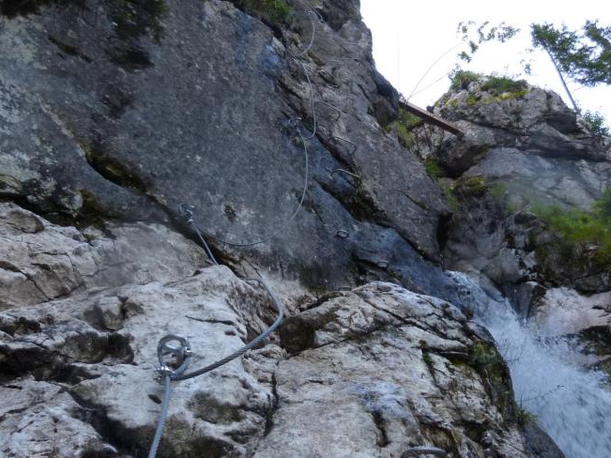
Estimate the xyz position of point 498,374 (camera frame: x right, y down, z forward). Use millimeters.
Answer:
(1700, 1278, 5042)

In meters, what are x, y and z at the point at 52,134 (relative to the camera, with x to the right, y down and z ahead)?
(-2.45, -0.93, 5.86)

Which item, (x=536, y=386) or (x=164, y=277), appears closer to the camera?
(x=164, y=277)

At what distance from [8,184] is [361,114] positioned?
252 inches

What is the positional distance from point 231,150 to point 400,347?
3.67 m

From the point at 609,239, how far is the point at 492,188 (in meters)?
3.12

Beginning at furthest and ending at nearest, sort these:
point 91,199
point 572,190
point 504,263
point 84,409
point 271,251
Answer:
point 572,190 → point 504,263 → point 271,251 → point 91,199 → point 84,409

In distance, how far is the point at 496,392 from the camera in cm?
484

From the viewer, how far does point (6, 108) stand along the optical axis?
5652 millimetres

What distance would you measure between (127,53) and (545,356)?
24.9ft

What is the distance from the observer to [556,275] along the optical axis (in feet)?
35.1

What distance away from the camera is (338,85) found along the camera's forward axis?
414 inches

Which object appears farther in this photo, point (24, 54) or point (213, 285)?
point (24, 54)

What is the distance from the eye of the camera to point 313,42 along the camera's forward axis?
1142 centimetres

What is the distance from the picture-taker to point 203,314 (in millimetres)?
4492

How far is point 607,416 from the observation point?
7.12 m

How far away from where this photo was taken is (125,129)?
6439 mm

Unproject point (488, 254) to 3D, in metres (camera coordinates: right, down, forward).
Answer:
(3.76, 0.53, 11.65)

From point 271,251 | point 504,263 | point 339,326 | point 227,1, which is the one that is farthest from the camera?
point 504,263

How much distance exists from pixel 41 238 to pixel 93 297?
3.35ft

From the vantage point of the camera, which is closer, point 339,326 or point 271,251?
point 339,326

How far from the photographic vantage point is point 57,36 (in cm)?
646

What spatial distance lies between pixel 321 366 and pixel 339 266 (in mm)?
3346
